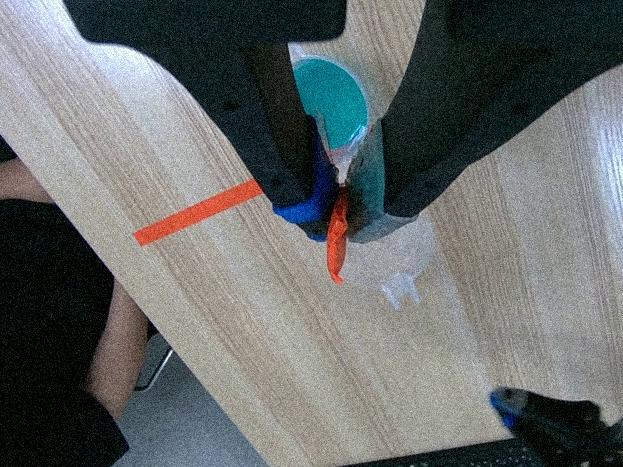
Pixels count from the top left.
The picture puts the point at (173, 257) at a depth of 0.486m.
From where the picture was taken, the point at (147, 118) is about 0.408m away.
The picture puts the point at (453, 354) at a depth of 0.512m.
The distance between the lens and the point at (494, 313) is 0.476m.
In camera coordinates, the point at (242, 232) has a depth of 0.459m.
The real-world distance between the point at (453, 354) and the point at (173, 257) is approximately 0.391m.
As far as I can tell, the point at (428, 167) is 0.082m from the camera.
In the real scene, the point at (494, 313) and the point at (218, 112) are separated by 0.496m, point to point.
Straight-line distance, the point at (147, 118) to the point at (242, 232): 0.162m.
